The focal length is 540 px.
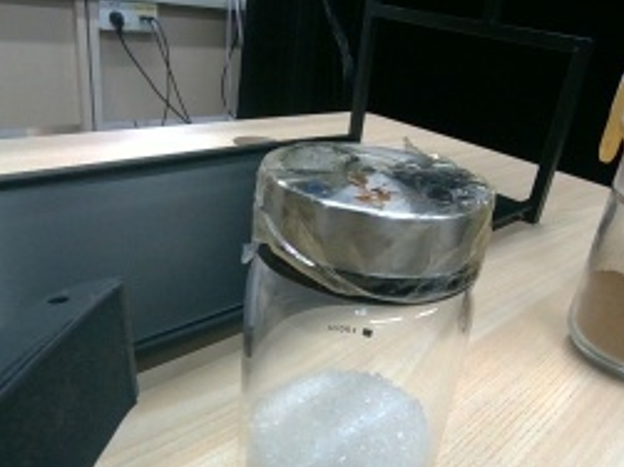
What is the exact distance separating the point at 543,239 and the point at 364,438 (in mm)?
317

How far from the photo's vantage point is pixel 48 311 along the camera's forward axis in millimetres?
82

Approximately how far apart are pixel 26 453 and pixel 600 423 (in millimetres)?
227

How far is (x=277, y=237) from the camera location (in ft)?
0.43

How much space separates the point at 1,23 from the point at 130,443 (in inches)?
61.46

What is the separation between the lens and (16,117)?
154.1cm

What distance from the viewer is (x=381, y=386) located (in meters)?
0.14

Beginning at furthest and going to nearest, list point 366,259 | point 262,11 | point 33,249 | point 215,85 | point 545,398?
point 215,85, point 262,11, point 33,249, point 545,398, point 366,259

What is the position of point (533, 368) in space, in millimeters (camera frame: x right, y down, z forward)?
(107, 66, 252)

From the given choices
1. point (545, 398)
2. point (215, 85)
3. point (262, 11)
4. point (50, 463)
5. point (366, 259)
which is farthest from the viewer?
point (215, 85)

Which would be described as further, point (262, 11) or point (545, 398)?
point (262, 11)

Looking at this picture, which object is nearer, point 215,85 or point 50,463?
point 50,463

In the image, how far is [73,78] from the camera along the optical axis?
1604 millimetres

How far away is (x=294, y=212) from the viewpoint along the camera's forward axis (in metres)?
0.13

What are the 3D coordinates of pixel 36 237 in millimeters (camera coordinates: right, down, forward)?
(-157, 3, 319)

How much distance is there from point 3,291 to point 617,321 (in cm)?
29.1

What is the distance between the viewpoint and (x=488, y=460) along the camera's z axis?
0.20 metres

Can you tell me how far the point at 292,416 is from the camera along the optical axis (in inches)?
5.62

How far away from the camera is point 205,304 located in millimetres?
270

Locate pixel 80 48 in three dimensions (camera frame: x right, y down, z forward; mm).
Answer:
(-644, -518, 1578)

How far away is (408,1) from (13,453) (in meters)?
1.43

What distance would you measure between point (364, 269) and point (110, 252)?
0.744 ft

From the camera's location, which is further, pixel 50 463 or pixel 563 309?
pixel 563 309
